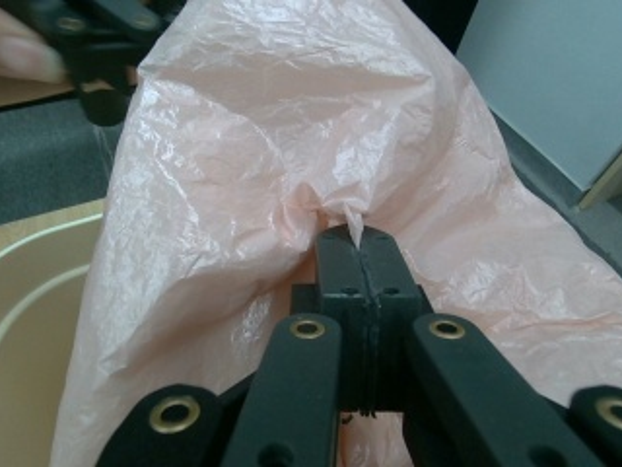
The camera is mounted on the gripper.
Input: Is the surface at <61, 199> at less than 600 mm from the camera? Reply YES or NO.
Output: NO
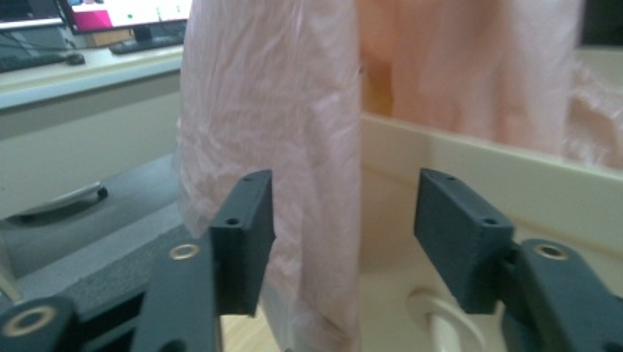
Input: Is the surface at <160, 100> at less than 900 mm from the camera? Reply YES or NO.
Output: NO
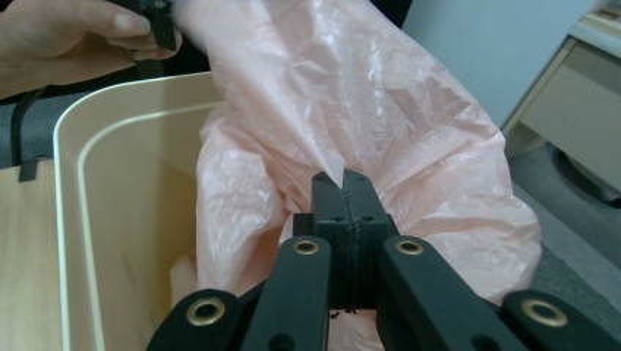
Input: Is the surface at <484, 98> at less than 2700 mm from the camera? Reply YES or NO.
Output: YES
